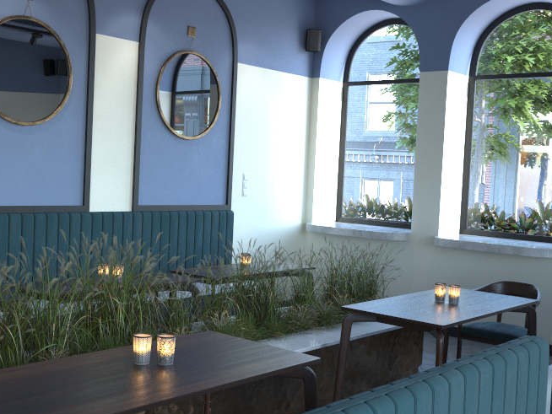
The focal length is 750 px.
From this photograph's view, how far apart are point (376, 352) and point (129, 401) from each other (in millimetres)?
3160

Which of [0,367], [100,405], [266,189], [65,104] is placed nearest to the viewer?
[100,405]

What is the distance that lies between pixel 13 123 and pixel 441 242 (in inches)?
162

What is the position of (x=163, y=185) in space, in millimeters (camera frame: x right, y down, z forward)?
(-1067, -200, 7058)

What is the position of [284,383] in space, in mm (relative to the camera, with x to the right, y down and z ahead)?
(54, 1094, 4654)

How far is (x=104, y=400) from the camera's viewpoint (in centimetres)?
258

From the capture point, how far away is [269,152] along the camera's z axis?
8220mm

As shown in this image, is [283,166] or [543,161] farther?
[283,166]

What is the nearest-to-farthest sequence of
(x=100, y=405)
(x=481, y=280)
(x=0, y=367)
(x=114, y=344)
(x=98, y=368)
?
(x=100, y=405), (x=98, y=368), (x=0, y=367), (x=114, y=344), (x=481, y=280)

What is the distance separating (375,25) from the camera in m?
8.72

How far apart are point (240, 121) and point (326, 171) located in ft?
4.90

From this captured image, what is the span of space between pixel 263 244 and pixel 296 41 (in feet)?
7.60

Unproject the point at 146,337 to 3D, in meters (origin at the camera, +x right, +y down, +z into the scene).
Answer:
(-0.53, 0.54, 3.06)

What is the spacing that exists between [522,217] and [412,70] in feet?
6.79

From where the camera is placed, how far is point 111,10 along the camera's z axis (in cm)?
646

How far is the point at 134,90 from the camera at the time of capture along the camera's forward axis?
6.71 m

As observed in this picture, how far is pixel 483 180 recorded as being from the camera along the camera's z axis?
312 inches

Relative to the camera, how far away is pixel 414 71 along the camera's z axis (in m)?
8.42

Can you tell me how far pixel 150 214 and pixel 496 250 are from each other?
10.6 ft

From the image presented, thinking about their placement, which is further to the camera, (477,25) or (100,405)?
(477,25)

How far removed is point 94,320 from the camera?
3.95 metres

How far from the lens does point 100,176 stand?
649 cm

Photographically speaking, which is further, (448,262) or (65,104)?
(448,262)
